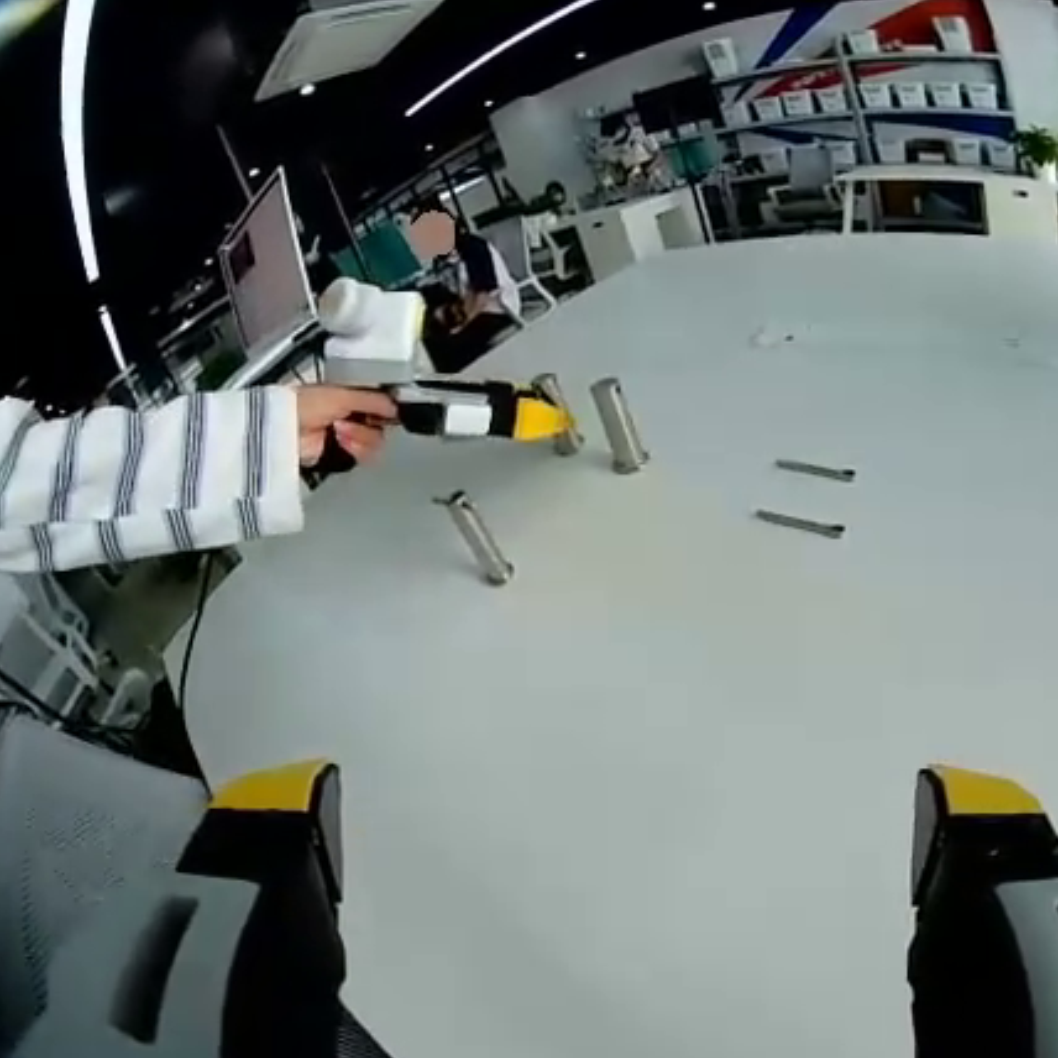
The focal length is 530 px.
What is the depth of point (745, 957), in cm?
12.4
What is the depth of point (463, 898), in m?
0.168
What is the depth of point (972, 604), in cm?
19.1
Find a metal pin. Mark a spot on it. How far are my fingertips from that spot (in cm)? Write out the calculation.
Where the fingertips would meet: at (617, 782), depth ≈ 12.5 cm
Metal pin: at (631, 456), depth ≈ 35.5 cm
Forward = object depth - fingertip depth = 35.5 - 12.5 = 23.0 cm
Right of the fingertips ≈ 1.6 cm
Down from the fingertips ≈ -12.1 cm
Total distance = √(forward² + right² + down²) = √(23.0² + 1.6² + (-12.1)²) = 26.0 cm
